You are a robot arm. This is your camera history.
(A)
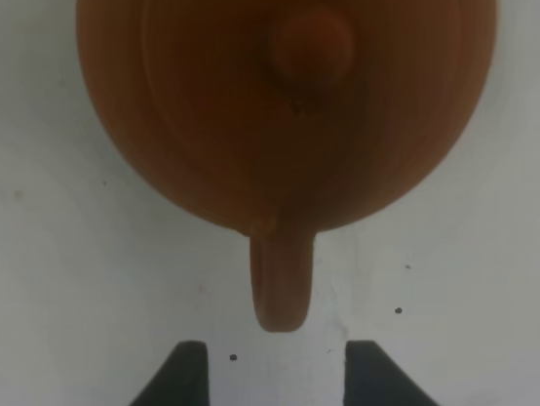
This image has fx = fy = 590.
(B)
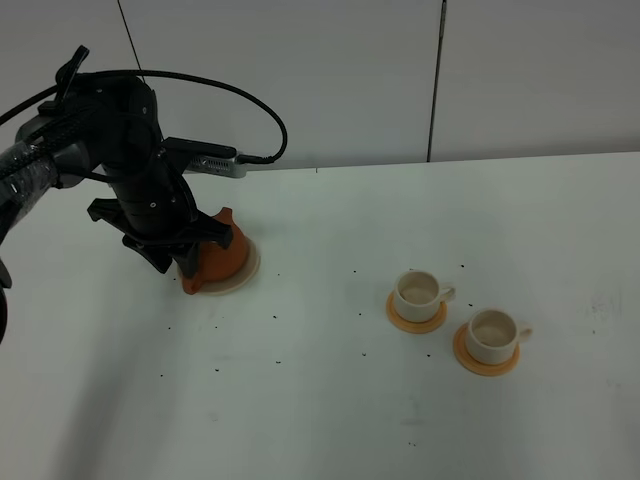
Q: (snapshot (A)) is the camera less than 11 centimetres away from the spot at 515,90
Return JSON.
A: {"result": false}
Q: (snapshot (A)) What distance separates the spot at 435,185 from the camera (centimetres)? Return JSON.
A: {"result_cm": 18.5}
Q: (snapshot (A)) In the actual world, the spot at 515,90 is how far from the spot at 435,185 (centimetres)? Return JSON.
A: {"result_cm": 3.5}
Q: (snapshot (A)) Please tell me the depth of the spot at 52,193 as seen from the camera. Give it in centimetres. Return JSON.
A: {"result_cm": 19.5}
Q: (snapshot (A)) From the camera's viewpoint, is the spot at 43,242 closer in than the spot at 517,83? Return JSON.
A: {"result": false}
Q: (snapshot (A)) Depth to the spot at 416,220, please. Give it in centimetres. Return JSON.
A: {"result_cm": 19.0}
